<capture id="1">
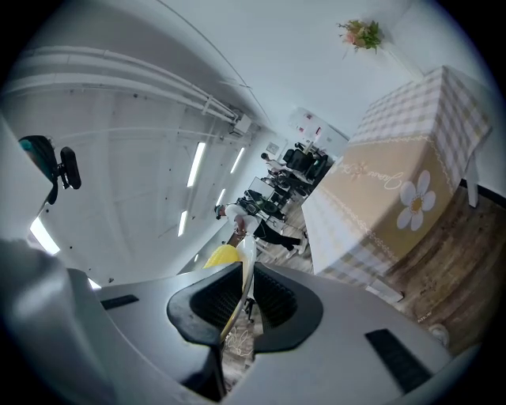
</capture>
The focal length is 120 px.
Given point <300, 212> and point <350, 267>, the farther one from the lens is point <300, 212>.
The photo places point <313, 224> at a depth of 0.5 meters.
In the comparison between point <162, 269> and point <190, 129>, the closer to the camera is point <190, 129>.
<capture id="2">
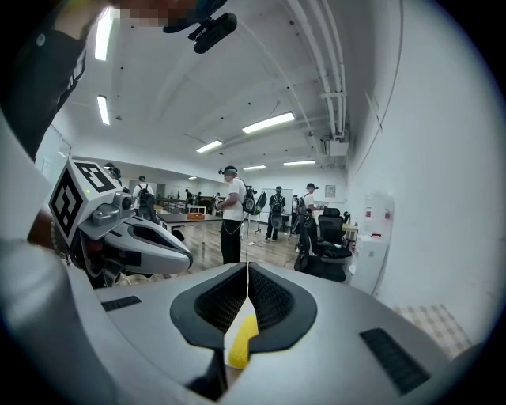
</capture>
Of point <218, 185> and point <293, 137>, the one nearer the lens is point <293, 137>.
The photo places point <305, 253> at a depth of 1.2 meters.
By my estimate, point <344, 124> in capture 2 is 1.7 meters from the camera.
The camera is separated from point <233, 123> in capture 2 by 3.2 meters.
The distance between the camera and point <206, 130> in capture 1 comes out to 3.0 meters.
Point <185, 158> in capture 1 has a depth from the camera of 3.1 meters.
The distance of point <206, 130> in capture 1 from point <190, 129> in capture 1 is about 0.6 meters.
